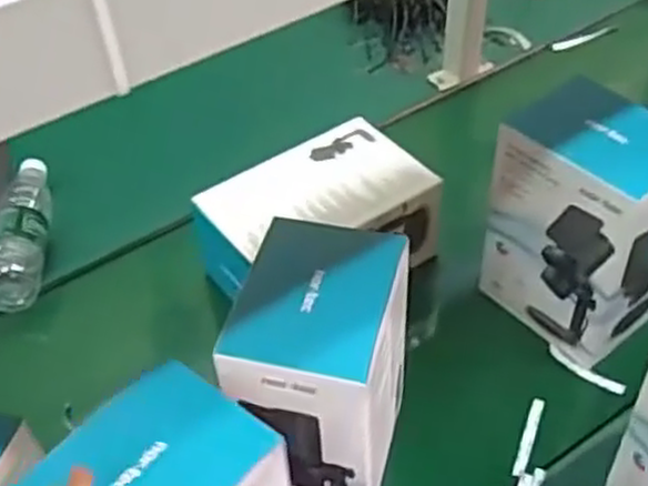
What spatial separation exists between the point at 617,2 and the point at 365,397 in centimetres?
99.9

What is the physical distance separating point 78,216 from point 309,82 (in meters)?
0.398

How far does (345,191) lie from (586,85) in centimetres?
27.4

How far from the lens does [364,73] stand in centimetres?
125.8

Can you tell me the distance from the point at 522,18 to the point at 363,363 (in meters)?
0.867

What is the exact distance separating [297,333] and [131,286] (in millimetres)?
491

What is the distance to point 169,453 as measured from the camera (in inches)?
20.99

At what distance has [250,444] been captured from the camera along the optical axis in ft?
1.757

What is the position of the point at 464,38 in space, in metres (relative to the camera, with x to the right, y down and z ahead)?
(0.197, -0.288, 1.163)

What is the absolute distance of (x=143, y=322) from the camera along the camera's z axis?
1.046 m

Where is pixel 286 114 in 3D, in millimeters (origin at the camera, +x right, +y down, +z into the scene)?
(-57, -195, 1250)

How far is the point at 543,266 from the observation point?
831 millimetres

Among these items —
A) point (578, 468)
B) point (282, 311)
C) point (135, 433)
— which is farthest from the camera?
point (578, 468)

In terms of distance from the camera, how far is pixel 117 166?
119.3cm

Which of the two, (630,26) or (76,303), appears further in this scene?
(630,26)

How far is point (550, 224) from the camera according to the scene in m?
0.786

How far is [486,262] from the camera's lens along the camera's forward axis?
902 mm

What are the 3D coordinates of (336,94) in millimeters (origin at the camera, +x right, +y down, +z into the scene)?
(19, -225, 1249)

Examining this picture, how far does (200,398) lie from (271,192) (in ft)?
1.206

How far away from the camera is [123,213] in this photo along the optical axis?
121.4 centimetres

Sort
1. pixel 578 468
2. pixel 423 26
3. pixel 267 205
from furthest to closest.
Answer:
pixel 423 26, pixel 267 205, pixel 578 468

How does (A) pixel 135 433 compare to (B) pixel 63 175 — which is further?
(B) pixel 63 175

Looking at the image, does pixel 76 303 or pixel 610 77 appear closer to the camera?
pixel 76 303
